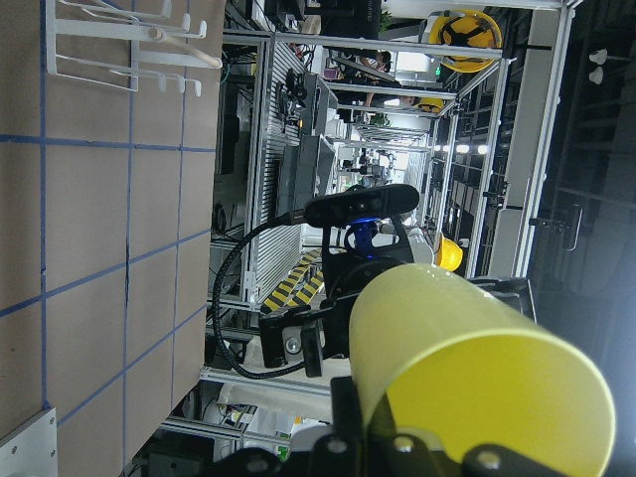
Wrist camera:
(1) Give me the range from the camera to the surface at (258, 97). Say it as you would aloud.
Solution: one hundred ninety-two centimetres
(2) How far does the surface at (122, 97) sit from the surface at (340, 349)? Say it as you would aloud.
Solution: seventy-nine centimetres
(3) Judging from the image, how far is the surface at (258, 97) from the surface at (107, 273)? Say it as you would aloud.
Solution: one hundred twenty-three centimetres
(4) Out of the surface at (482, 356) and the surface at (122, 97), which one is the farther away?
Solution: the surface at (122, 97)
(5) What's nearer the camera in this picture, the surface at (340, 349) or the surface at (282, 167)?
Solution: the surface at (340, 349)
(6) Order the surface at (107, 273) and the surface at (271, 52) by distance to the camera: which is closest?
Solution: the surface at (107, 273)
